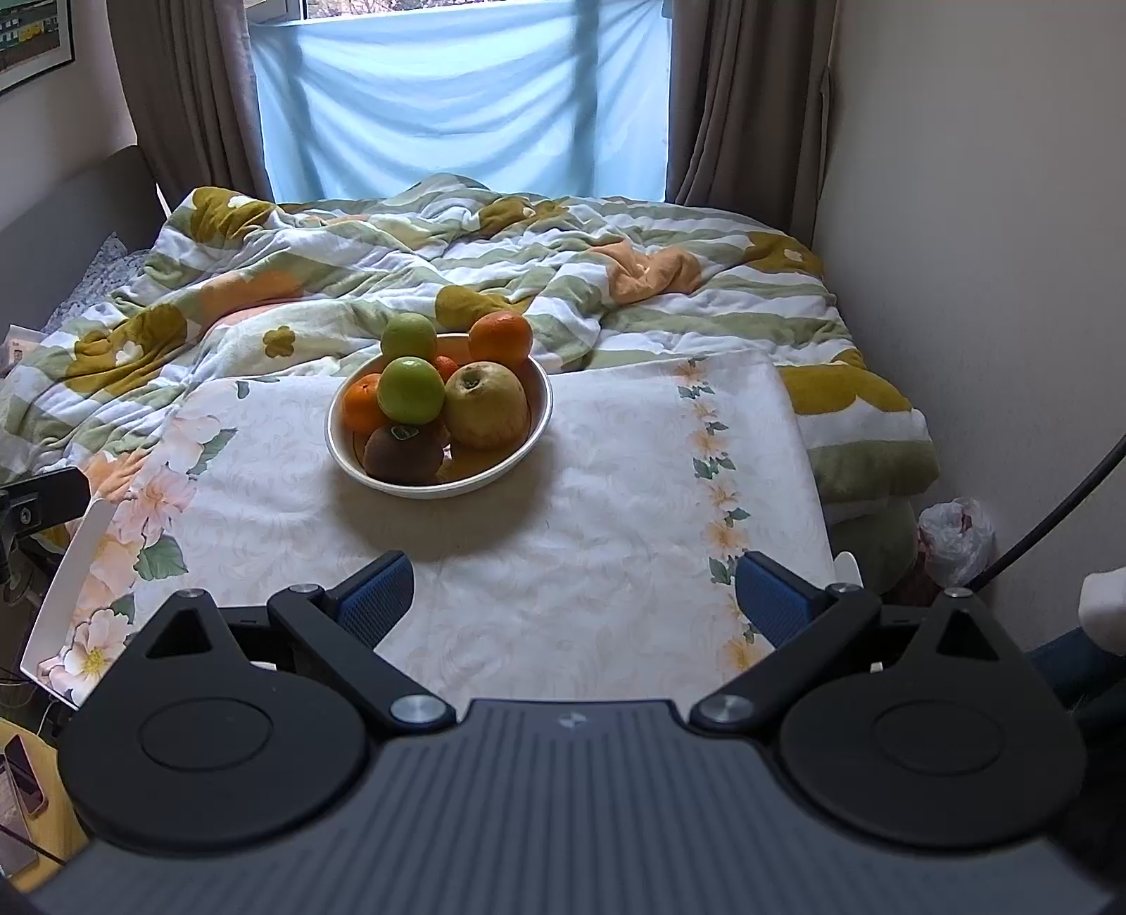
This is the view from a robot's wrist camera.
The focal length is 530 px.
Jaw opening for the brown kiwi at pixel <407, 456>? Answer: I'd say 4.5 cm.
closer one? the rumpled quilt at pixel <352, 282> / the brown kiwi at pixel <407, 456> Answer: Should be the brown kiwi.
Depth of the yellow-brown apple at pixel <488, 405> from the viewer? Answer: 39.9 cm or so.
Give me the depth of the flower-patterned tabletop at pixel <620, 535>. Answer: Around 37.9 cm.
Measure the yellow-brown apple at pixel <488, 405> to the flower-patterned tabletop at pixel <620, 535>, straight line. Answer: Estimated: 14.0 cm.
